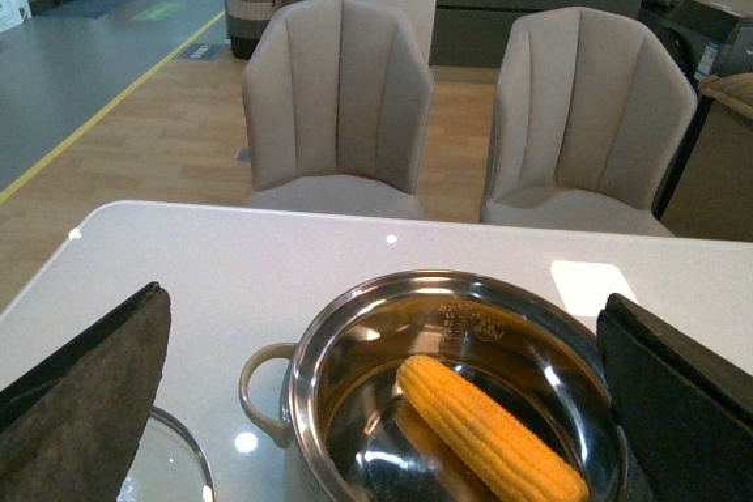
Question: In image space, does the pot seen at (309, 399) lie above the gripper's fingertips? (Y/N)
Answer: N

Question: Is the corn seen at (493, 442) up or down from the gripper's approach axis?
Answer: down

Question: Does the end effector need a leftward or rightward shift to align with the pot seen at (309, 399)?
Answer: left

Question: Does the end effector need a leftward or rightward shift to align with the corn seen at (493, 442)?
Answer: right

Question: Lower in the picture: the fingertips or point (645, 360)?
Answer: point (645, 360)

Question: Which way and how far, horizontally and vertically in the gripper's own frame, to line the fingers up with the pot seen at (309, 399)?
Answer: left: 2.5 cm and down: 22.8 cm

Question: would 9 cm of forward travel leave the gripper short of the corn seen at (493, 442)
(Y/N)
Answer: Y

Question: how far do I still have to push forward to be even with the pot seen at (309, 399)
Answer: 16.1 cm

